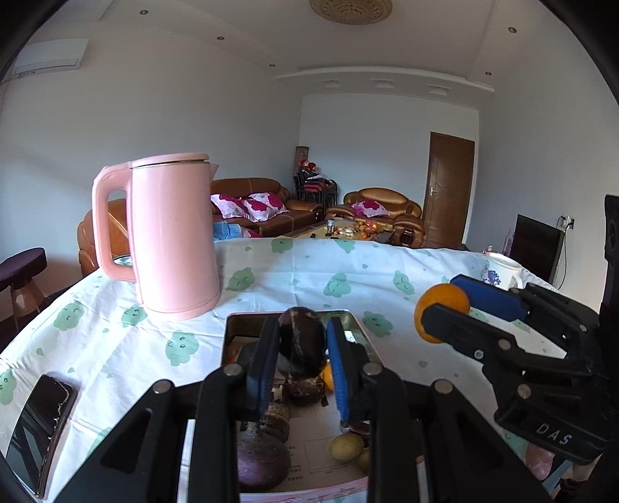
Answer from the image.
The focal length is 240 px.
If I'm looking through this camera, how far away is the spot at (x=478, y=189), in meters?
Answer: 3.136
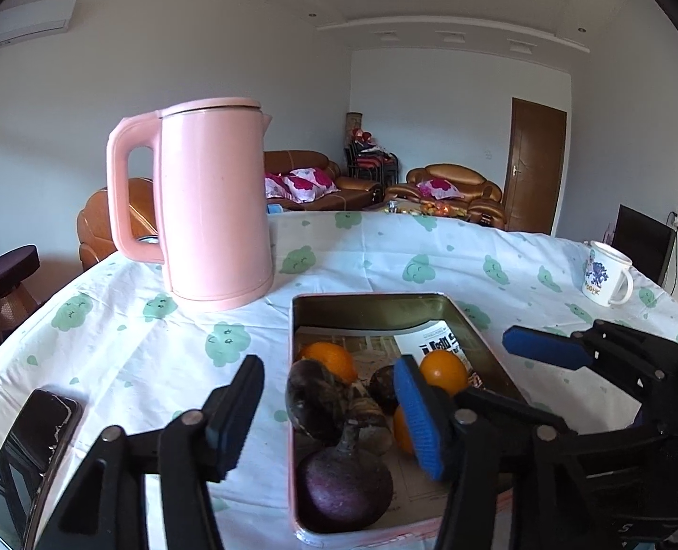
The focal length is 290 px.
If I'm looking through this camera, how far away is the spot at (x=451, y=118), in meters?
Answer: 3.617
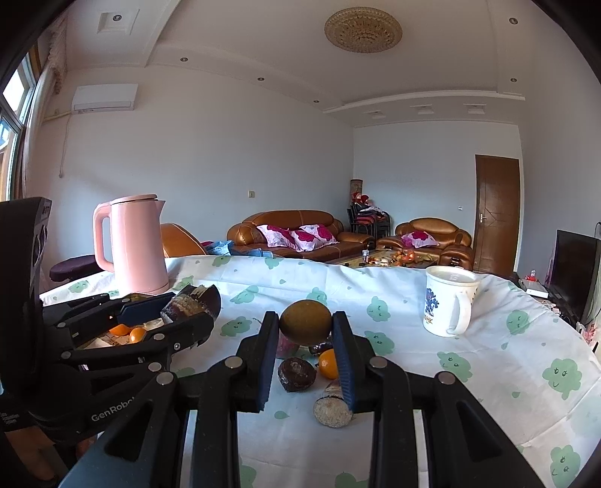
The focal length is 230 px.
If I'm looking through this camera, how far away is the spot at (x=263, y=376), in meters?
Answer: 0.075
